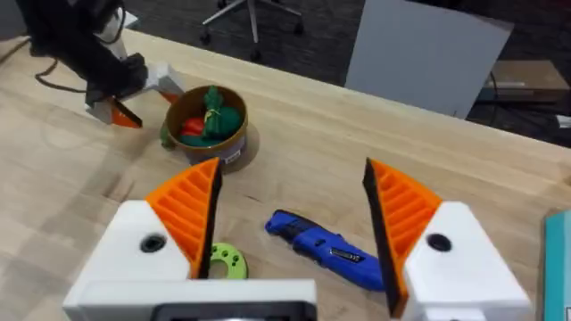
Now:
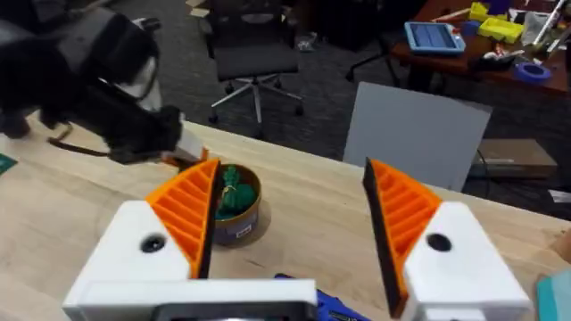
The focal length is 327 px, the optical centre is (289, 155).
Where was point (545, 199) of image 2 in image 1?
[551, 124]
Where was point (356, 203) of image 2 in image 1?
[362, 135]
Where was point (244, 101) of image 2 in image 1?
[239, 17]
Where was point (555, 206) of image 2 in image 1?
[559, 131]
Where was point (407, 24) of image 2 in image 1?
out of view
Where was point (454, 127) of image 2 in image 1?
[468, 48]
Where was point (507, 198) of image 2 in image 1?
[512, 124]
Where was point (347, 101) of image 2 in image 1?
[351, 17]
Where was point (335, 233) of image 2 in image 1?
[337, 167]
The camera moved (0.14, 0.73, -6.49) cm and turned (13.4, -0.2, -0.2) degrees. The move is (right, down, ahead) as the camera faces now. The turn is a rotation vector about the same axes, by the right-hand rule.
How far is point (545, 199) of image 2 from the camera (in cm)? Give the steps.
Match in image 1: (551, 124)
Lens distortion: small
With the camera's turn undone = (551, 124) rotated by (-13.4, 0.2, 0.2) degrees = (554, 202)
Parallax in x = 554 - 545 = 9 px, too small to triangulate
Depth ≈ 181.2 cm
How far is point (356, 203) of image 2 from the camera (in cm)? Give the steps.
Match in image 1: (362, 135)
Lens distortion: small
With the camera's turn undone = (362, 135) rotated by (-13.4, 0.2, 0.2) degrees = (364, 212)
Parallax in y = 212 - 203 = 9 px, too small to triangulate
Depth ≈ 71.5 cm
